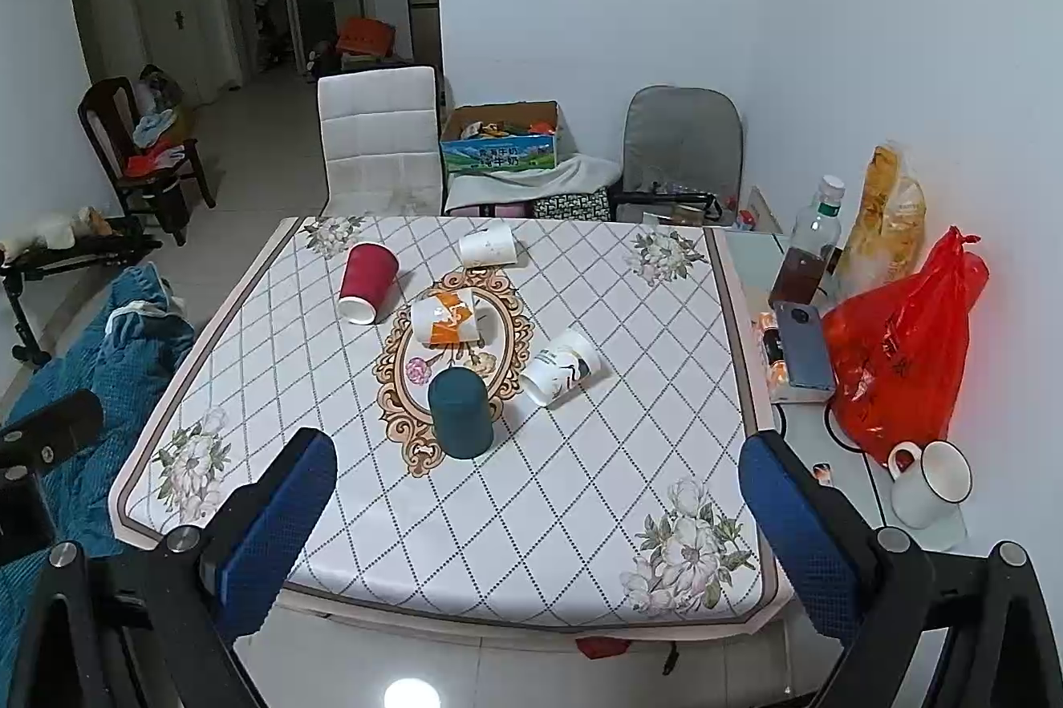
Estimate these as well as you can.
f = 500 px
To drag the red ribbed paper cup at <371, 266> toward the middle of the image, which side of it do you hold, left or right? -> right
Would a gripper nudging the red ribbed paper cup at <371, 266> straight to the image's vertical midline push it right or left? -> right
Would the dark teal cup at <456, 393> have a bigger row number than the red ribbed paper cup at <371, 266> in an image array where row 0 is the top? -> yes
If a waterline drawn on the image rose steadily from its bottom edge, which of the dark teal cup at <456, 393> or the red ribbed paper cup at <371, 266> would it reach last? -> the red ribbed paper cup
